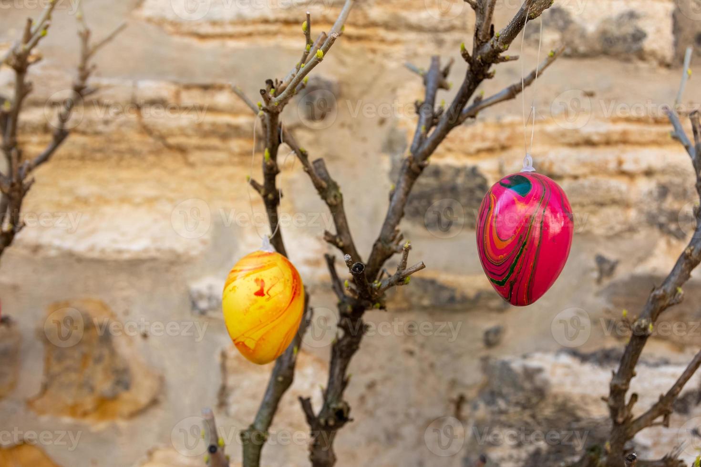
20 centimeters — is the pink easter egg seen at 524,235 closer than that to the camera? Answer yes or no. -> no
which one is more distant the point at 521,216 or the point at 390,360
Reply in plain English. -> The point at 390,360, I'd say.
Tell me how far into the scene the yellow easter egg seen at 262,305 sits, measured from the camera. Reply in plain English. -> 40.6 centimeters or so.
Please estimate how far the pink easter egg seen at 524,235 lies from the yellow easter egg seen at 262,305. Reply in plain English. -> They're about 13.1 centimeters apart.
What's the z-distance of the point at 308,126 from the camera? Reply in plain English. -> 56.7 centimeters.
